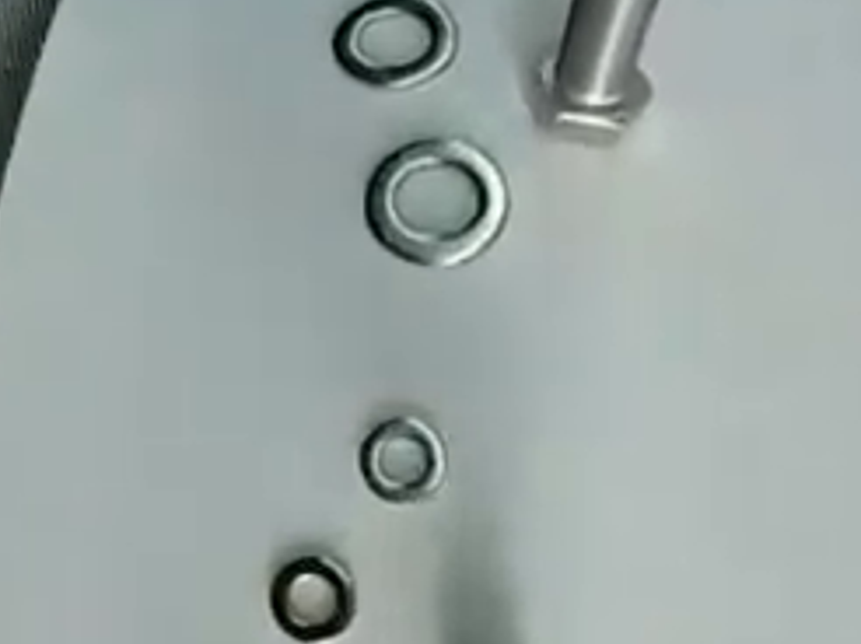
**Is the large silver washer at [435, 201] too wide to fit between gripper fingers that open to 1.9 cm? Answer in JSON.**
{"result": true}

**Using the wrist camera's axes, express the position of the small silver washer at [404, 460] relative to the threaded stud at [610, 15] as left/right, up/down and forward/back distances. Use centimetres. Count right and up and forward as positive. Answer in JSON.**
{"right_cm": -4.7, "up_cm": -10.0, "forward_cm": 1.8}

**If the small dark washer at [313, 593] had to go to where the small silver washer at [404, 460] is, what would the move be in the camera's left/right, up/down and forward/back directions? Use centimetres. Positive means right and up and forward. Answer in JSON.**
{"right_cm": 2.0, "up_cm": 3.0, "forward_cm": 0.9}

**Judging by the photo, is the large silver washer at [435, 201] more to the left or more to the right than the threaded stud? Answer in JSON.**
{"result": "left"}

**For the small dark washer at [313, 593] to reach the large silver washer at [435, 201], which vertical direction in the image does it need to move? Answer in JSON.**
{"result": "up"}

